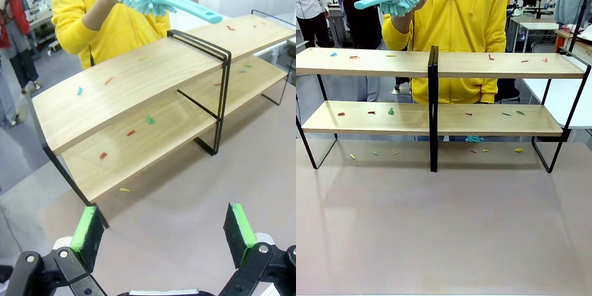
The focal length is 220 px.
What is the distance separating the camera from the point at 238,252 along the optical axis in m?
0.107

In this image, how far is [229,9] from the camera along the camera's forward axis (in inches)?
66.50

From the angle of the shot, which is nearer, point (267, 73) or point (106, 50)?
point (267, 73)

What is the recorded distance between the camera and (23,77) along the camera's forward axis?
103.65 inches

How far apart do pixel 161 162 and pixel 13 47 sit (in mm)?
2674

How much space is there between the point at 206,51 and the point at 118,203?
47.7 cm

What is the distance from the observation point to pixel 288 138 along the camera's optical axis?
70.3 cm

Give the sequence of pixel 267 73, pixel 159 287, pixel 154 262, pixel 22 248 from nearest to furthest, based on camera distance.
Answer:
pixel 159 287
pixel 154 262
pixel 267 73
pixel 22 248

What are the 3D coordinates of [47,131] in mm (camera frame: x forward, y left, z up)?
(374, 180, 31)

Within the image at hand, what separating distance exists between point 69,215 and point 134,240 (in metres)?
0.218

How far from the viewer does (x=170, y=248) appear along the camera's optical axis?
1.761 feet

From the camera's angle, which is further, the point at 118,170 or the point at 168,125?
the point at 168,125

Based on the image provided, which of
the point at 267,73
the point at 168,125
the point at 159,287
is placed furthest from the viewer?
the point at 267,73

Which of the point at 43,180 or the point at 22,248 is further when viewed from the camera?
the point at 43,180

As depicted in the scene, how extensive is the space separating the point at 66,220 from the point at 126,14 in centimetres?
78.5

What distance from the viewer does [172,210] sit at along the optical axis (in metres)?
0.606

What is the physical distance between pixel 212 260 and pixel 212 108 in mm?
417

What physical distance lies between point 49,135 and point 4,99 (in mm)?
2503

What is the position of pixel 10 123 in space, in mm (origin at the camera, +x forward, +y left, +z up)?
(2447, 1732, 310)

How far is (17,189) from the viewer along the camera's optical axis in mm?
1828

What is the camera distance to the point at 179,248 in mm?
533

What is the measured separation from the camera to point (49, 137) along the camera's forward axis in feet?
1.191

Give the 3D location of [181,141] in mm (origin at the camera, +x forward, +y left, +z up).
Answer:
(553, -84, 16)
